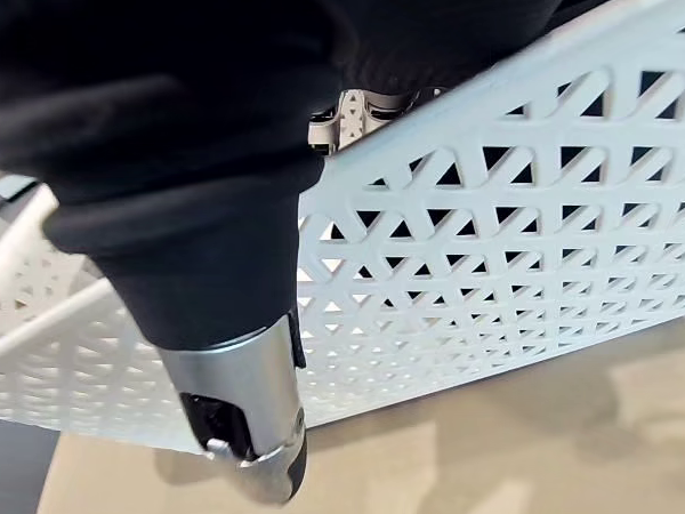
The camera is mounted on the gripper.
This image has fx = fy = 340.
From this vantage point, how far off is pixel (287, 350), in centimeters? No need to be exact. 7 cm
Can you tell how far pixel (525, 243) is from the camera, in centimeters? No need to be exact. 11 cm
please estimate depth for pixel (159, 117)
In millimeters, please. 44 mm
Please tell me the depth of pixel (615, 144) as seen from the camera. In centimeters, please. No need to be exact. 9 cm
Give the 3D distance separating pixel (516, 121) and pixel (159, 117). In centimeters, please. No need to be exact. 8 cm
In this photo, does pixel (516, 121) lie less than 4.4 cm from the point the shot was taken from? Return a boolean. false
